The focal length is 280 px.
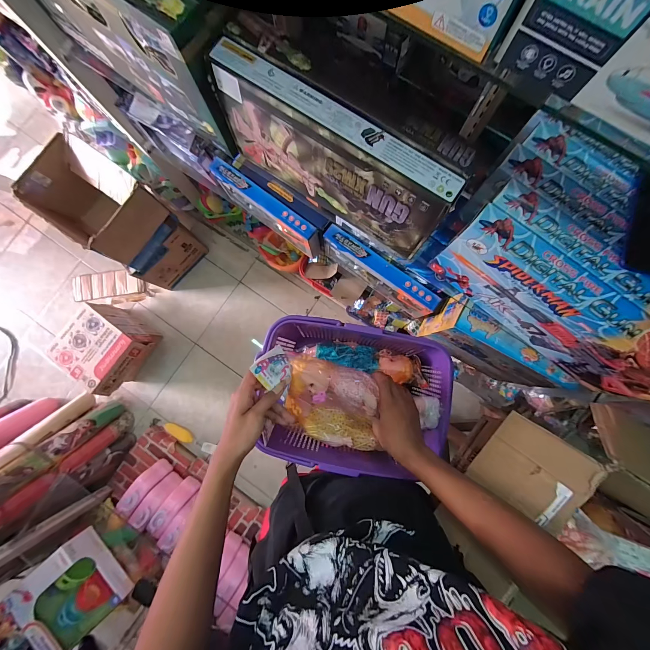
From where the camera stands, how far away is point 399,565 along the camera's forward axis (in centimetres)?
28.3

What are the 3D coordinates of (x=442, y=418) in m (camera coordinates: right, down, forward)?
(0.237, 0.190, 0.574)

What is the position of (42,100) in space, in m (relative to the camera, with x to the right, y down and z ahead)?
(-1.174, -0.935, 1.183)

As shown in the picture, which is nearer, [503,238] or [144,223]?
[503,238]

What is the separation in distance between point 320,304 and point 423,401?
3.035ft

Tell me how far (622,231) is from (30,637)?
162.6 cm

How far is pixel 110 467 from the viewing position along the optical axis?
4.232 feet

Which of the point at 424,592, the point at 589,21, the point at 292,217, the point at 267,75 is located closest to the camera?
the point at 589,21

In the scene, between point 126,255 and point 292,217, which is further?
point 126,255

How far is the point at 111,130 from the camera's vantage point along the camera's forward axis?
1.146m

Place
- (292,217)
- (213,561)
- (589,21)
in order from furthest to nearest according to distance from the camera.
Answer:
(292,217) > (213,561) > (589,21)

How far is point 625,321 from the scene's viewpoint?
38.8 centimetres

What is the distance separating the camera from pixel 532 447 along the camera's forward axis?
464 mm

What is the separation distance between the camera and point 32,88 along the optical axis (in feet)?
3.827

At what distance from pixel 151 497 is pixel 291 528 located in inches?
42.42

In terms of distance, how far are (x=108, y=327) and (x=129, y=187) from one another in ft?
1.840

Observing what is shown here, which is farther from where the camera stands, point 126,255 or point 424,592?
point 126,255

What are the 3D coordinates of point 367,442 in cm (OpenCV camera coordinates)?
(9.2, 25.6, 62.1)

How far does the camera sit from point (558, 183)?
0.413 metres

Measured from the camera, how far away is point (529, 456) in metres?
0.462

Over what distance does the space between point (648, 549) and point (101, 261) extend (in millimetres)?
2121

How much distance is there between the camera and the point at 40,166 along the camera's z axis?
1.032 meters

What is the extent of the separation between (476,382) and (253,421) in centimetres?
121.9
